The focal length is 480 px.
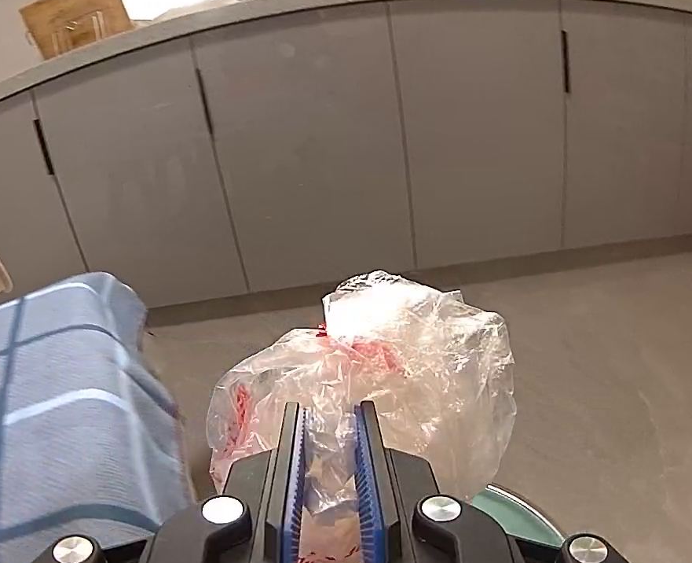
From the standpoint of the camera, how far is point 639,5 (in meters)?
0.889

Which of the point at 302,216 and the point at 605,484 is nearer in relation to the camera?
the point at 605,484

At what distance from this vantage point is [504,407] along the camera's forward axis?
0.455 ft

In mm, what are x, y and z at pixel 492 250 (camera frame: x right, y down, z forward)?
(374, -81, 1201)

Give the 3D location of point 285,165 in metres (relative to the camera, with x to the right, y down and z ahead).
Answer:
(-0.135, -0.263, 1.071)

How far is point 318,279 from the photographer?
3.993 ft

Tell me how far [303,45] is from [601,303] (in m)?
0.935

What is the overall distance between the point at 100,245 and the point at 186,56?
1.733 feet

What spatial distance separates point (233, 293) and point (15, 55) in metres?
1.264

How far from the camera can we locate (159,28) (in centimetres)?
88.7

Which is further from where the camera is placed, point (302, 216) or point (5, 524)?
point (302, 216)

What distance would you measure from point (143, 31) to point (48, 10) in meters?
0.677

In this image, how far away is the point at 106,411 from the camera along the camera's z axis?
274 mm

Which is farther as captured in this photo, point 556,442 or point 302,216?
point 302,216

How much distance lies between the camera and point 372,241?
1175mm

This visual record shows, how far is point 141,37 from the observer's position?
0.891 meters

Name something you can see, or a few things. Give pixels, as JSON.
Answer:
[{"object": "crumpled clear plastic bag", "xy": [384, 356]}]

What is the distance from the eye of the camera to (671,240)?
121.3cm
